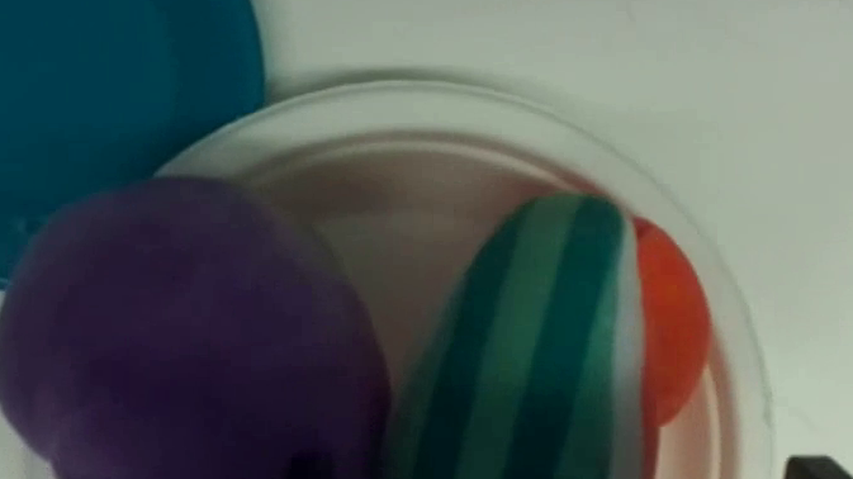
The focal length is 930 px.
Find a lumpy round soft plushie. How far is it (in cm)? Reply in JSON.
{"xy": [184, 351], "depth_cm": 15.7}
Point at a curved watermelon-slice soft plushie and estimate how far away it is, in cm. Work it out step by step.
Position in the image: (513, 454)
Opposite edges: (394, 423), (644, 465)
Span in the image = √((644 − 394)² + (465 − 423)²) = 254 px
Real span ≈ 4.4 cm
Distance = focal length × real span / span in the image = 930 × 4.4 / 254 = 16.1 cm
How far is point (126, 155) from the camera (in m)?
0.22
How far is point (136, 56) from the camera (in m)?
0.21
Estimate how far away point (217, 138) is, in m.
0.21
